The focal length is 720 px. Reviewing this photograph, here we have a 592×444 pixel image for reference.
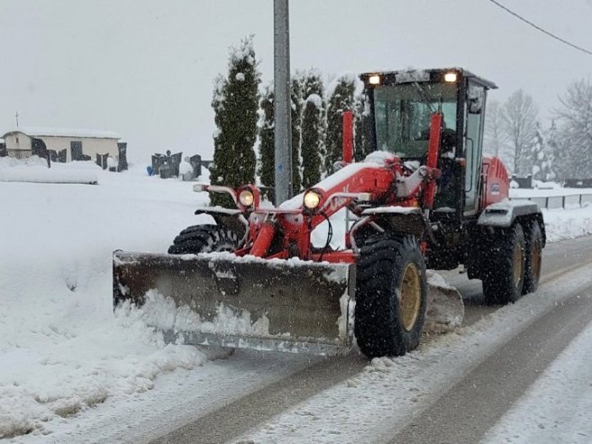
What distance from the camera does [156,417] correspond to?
441 centimetres

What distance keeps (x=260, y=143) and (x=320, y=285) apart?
38.4 feet

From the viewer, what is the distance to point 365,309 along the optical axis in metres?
5.53

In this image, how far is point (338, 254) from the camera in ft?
20.5

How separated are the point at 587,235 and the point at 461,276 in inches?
405

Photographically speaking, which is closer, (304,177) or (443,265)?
(443,265)

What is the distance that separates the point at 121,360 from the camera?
523 centimetres

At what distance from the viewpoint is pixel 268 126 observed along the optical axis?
54.9 feet

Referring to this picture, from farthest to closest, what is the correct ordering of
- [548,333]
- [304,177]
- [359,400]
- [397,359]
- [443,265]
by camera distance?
1. [304,177]
2. [443,265]
3. [548,333]
4. [397,359]
5. [359,400]

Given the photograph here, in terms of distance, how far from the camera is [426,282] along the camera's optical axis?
6270 millimetres

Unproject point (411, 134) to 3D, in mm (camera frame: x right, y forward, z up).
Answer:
(1305, 8196, 989)

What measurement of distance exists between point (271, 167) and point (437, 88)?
329 inches

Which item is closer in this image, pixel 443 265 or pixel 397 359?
pixel 397 359

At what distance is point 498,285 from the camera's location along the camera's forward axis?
857 centimetres

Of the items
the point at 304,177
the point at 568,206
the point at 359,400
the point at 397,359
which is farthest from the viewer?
the point at 568,206

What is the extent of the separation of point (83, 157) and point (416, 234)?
40.8m

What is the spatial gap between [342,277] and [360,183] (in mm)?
1715

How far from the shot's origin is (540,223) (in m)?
10.1

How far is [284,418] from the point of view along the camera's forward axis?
4437mm

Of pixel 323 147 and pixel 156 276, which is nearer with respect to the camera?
pixel 156 276

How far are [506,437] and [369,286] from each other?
1.68m

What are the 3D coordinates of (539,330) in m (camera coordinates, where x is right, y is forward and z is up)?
(2.44, 7.26, -1.08)

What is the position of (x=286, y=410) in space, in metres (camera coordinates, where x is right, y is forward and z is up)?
(-0.06, 4.60, -1.20)
